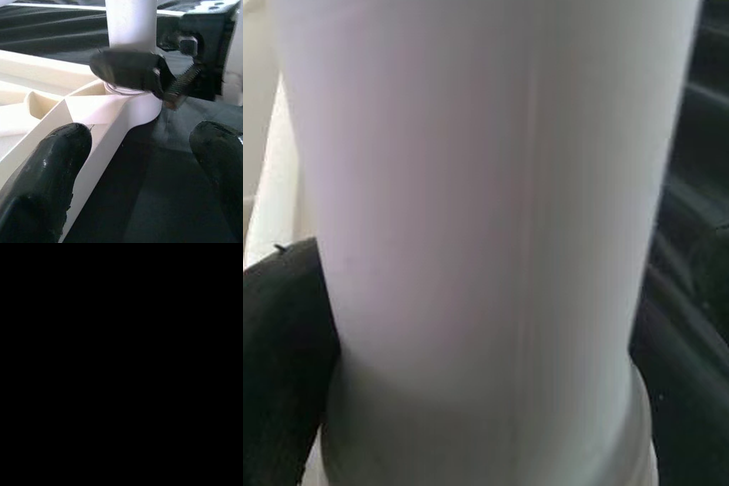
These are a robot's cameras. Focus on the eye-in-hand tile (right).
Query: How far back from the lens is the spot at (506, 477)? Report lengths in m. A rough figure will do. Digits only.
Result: 0.07
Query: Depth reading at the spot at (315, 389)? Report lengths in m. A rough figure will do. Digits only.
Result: 0.07
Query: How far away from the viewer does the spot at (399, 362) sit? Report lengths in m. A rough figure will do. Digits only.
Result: 0.07
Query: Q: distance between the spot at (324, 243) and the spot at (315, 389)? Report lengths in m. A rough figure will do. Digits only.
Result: 0.02
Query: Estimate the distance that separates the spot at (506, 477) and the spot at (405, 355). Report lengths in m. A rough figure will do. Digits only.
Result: 0.02
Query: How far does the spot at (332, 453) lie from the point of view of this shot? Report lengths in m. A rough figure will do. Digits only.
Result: 0.08
